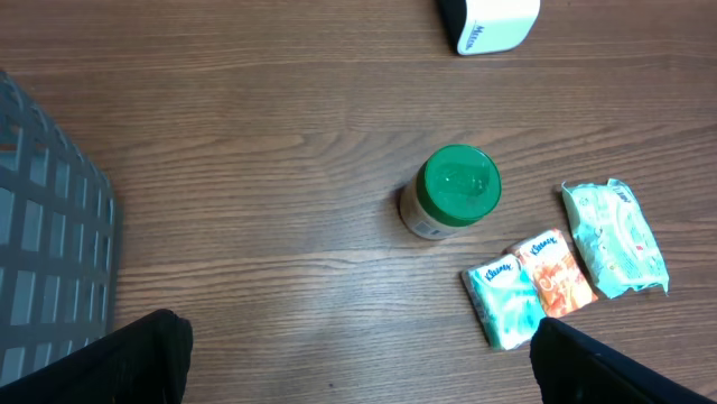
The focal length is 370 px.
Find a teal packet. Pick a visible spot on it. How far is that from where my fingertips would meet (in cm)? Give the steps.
Where the fingertips would meet: at (355, 332), depth ≈ 9.5 cm
Teal packet: at (613, 236), depth ≈ 36.0 cm
Forward = object depth - fingertip depth = 36.0 - 9.5 = 26.5 cm
Right of the fingertips ≈ 25.4 cm
Down from the fingertips ≈ -0.1 cm
Total distance = √(forward² + right² + down²) = √(26.5² + 25.4² + (-0.1)²) = 36.7 cm
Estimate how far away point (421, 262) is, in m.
0.35
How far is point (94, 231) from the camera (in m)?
0.28
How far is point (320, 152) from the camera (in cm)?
37.4
